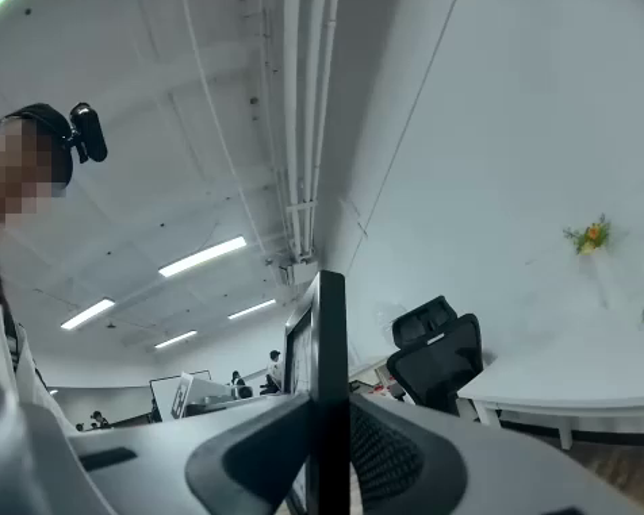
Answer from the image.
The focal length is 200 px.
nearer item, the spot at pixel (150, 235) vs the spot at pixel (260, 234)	the spot at pixel (150, 235)
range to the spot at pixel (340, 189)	2.27 metres
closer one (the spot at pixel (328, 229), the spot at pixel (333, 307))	the spot at pixel (333, 307)
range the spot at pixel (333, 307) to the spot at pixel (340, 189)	2.30 metres
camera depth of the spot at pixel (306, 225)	2.78 metres
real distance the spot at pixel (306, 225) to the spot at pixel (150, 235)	2.25 metres
